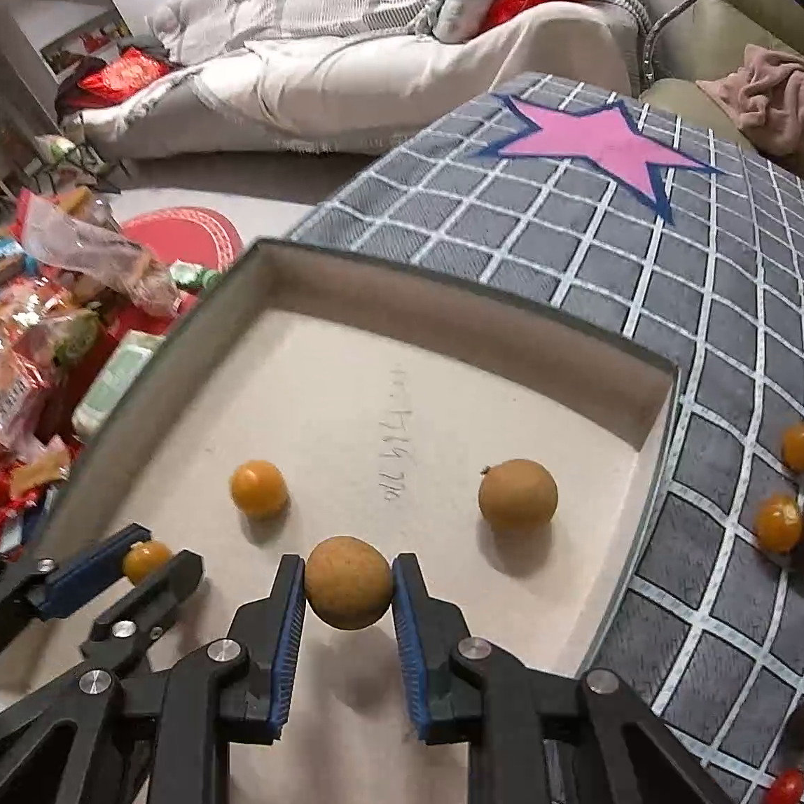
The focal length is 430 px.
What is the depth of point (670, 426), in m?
0.113
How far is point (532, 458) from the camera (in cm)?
15.3
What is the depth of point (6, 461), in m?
0.419
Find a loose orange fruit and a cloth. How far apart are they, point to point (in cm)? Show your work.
Loose orange fruit: at (257, 489), depth ≈ 15.6 cm
Cloth: at (566, 213), depth ≈ 20.5 cm
Gap across the image ≈ 23.1 cm
Depth gap = 20.5 − 15.6 = 4.9 cm
Distance = √(gap across the image² + depth gap²) = √(23.1² + 4.9²) = 23.6 cm
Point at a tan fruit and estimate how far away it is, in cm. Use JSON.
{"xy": [348, 590], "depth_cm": 10.5}
